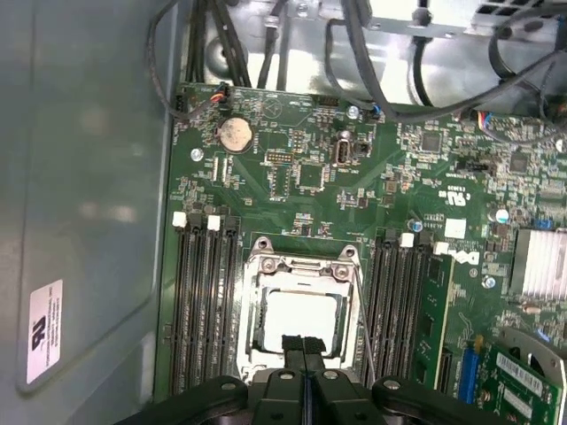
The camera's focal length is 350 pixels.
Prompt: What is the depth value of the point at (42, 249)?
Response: 4.4 in

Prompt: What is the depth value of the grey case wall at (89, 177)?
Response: 5.4 in

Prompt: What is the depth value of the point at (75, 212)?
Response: 5.1 in

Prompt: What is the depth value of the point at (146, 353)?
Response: 8.8 in

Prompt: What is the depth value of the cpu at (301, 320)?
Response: 8.7 in

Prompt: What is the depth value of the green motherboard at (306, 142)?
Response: 8.8 in

